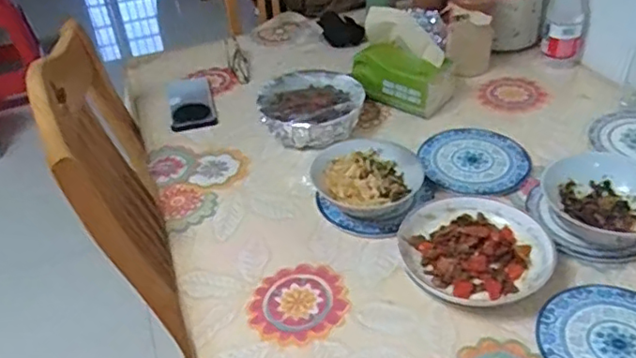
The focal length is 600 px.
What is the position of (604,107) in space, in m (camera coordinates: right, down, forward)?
(0.484, -0.121, 1.018)

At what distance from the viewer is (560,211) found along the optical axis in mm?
760

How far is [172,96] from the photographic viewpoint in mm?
1139

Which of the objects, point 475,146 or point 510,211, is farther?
point 475,146

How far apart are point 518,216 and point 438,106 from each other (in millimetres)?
328

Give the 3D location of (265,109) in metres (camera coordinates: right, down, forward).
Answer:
(-0.088, -0.115, 0.997)

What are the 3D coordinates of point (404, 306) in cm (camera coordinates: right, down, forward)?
(10.2, 15.1, 71.0)

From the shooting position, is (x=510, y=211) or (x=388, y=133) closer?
(x=510, y=211)

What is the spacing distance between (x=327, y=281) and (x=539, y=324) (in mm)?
251

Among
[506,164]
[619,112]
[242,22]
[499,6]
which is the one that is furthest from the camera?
[242,22]

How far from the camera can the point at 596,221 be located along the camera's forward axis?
2.517 feet

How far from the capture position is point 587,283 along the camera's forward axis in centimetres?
72.1

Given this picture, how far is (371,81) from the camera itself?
1.06m

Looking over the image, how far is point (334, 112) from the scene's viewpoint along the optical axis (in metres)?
0.96

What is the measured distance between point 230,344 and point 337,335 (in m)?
0.12

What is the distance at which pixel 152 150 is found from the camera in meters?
1.00

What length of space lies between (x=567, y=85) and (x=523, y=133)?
0.17 metres

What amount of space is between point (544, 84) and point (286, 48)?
1.746ft

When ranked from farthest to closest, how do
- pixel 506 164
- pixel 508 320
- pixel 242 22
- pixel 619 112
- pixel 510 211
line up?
pixel 242 22 > pixel 619 112 > pixel 506 164 > pixel 510 211 > pixel 508 320

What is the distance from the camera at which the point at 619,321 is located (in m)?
0.67

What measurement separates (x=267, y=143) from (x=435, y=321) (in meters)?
0.44

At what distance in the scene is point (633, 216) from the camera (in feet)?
2.53

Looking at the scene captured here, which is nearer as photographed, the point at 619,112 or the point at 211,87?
the point at 619,112
